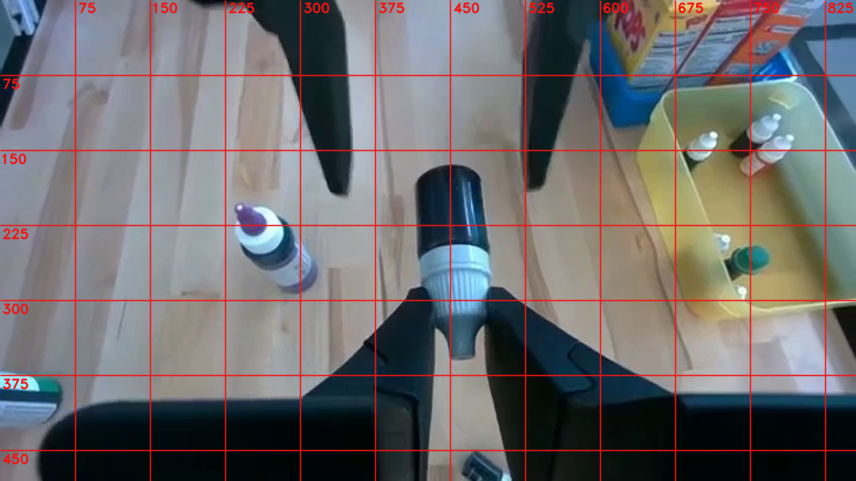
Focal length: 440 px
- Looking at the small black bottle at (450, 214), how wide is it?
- 17mm.
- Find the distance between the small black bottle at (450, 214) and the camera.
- 110mm.
